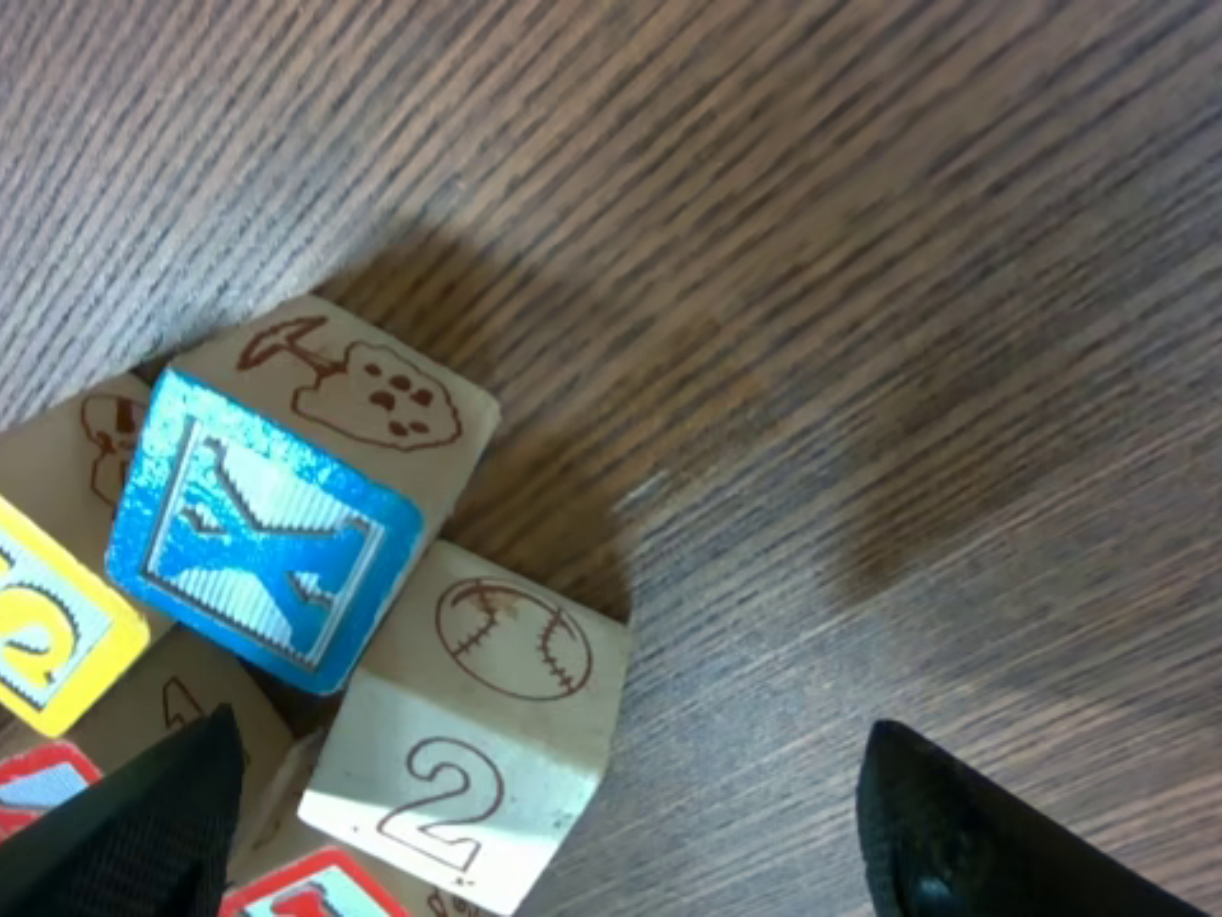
Question: Trading the positions of the blue block seen at (266,543) and the cube seen at (459,775), which of them, the blue block seen at (266,543) or the cube seen at (459,775), moves to the left?
Answer: The cube.

Question: If the blue block seen at (266,543) had to be moved to sit on the centre marker, should it go right or left?
Answer: Right.

